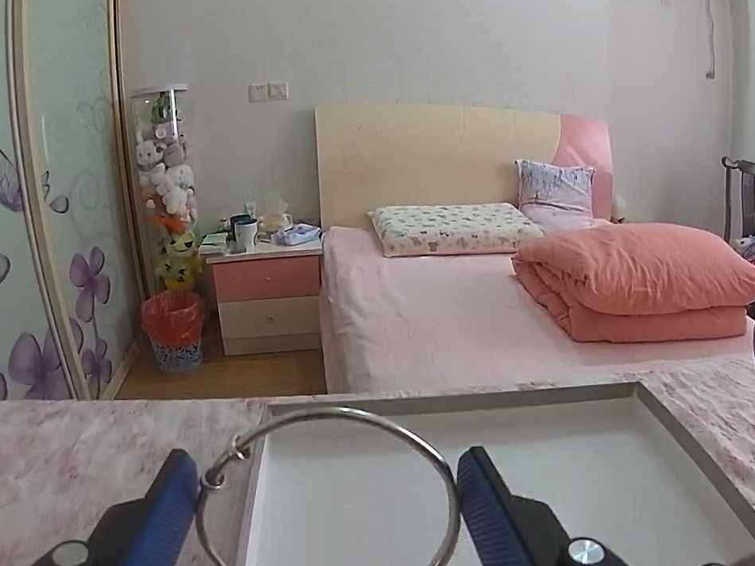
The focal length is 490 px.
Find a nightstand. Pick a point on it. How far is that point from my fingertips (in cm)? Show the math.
Where the fingertips would meet: at (328, 463), depth ≈ 13.1 cm
Nightstand: at (267, 290), depth ≈ 197.8 cm
Ahead = object depth − fingertip depth = 197.8 − 13.1 = 184.7 cm
Right of the fingertips ≈ -25.4 cm
Down from the fingertips ≈ -22.5 cm
Total distance = √(ahead² + right² + down²) = √(184.7² + (-25.4)² + (-22.5)²) = 187.8 cm
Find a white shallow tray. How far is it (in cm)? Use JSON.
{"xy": [346, 512], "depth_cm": 30.6}
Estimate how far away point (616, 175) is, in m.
2.183
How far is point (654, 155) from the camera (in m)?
2.140
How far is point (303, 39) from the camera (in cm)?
187.4
